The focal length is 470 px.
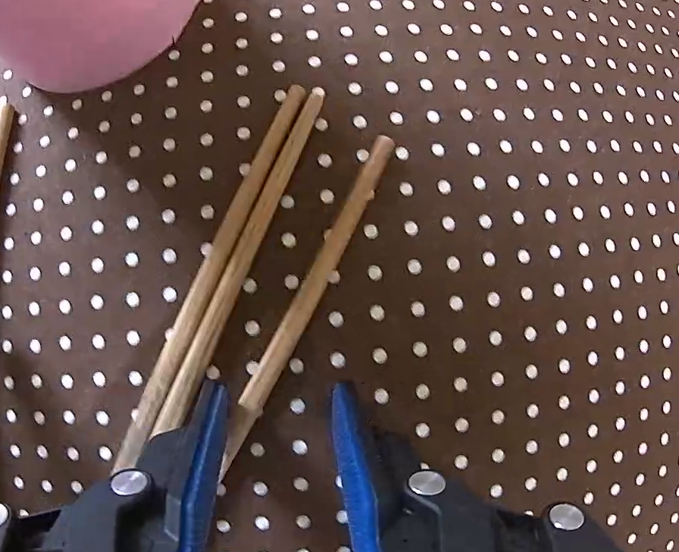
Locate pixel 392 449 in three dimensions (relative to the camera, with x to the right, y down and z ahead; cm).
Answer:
(1.2, 3.6, 9.4)

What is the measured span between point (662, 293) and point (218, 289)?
0.14 metres

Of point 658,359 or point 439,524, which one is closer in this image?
point 439,524

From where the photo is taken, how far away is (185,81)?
123mm

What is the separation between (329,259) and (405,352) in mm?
31

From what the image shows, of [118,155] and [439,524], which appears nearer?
[439,524]

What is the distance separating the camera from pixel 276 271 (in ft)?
0.39

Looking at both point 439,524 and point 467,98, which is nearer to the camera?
point 439,524

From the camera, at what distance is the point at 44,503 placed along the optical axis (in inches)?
4.21

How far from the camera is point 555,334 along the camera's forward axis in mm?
121

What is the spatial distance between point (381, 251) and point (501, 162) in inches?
1.74

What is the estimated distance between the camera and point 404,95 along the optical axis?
0.413 ft

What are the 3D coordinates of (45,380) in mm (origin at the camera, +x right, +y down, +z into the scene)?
(-83, 30, 112)

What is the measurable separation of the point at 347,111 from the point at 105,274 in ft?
0.26

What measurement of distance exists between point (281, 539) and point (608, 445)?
0.326 ft

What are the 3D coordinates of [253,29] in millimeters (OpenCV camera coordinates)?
(-24, -75, 126)

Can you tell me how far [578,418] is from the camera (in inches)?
4.67

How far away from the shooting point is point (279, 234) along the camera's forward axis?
4.73 inches

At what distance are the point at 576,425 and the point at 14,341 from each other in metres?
0.17

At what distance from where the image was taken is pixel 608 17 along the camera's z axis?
134 mm

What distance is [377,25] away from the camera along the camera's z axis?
128 mm
